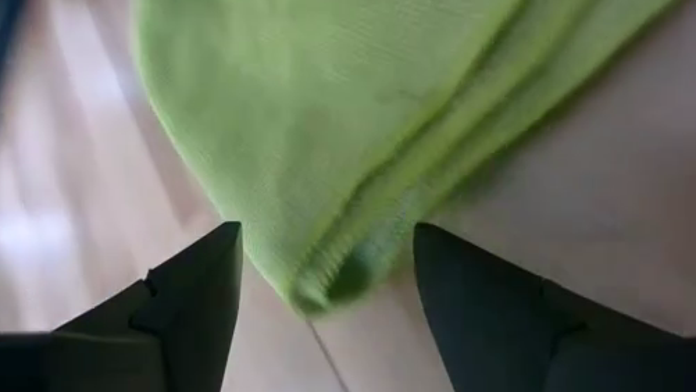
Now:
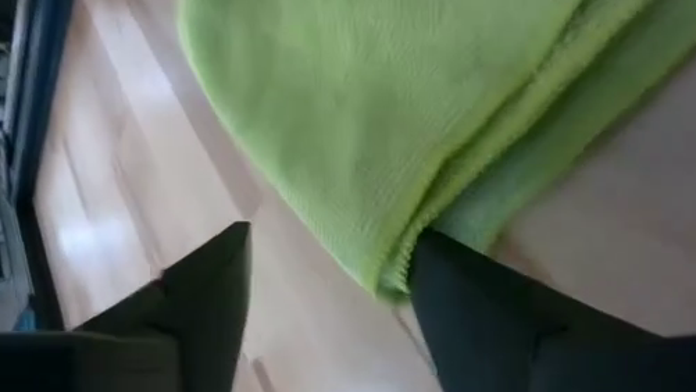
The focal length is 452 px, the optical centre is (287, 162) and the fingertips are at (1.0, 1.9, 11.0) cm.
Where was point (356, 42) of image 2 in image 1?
[294, 62]
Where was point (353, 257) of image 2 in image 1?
[272, 264]
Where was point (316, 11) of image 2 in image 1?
[260, 29]
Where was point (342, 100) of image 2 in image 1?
[276, 114]
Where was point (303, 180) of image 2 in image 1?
[231, 184]
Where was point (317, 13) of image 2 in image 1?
[261, 31]
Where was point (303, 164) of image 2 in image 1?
[233, 169]
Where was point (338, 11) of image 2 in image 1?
[280, 32]
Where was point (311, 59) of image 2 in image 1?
[253, 73]
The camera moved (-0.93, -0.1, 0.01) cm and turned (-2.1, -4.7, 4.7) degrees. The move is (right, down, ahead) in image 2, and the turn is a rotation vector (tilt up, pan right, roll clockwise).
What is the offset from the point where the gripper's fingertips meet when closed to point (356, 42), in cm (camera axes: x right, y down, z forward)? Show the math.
In image 1: (294, 62)
Lens distortion: small
Without the rotation = (294, 62) rotated by (2.1, 4.7, -4.7) degrees = (322, 42)
Disparity in x = 322 − 356 = -34 px
Pixels from centre = 322 − 287 = 35 px
Depth = (focal length × move right − pixels from centre × move ahead) / disparity = (452 × (-0.93) − 35 × 0.01) / (-34) = (-420.36 − 0.35) / (-34) = -420.71 / (-34) = 12.4 cm
Right of the camera = (x − centre x) × depth / focal length = (356 − 287) × 12.4 / 452 = 1.9 cm
Down from the camera = (y − centre y) × depth / focal length = (42 − 162) × 12.4 / 452 = -3.3 cm
From the fingertips = (right, down, depth) − fingertips = (1.9, -3.3, 12.4) − (1.0, 1.9, 11.0) = (0.9, -5.2, 1.4) cm
Between the fingers? no
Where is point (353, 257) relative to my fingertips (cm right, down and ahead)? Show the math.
In image 1: (272, 264)
Lens distortion: small
Without the rotation = (272, 264) rotated by (2.1, 4.7, -4.7) degrees = (317, 246)
Disparity in x = 317 − 353 = -36 px
Pixels from centre = 317 − 287 = 30 px
Depth = (focal length × move right − pixels from centre × move ahead) / disparity = (452 × (-0.93) − 30 × 0.01) / (-36) = (-420.36 − 0.3) / (-36) = -420.66 / (-36) = 11.7 cm
Right of the camera = (x − centre x) × depth / focal length = (353 − 287) × 11.7 / 452 = 1.7 cm
Down from the camera = (y − centre y) × depth / focal length = (257 − 162) × 11.7 / 452 = 2.5 cm
From the fingertips = (right, down, depth) − fingertips = (1.7, 2.5, 11.7) − (1.0, 1.9, 11.0) = (0.7, 0.6, 0.7) cm
Between the fingers? maybe
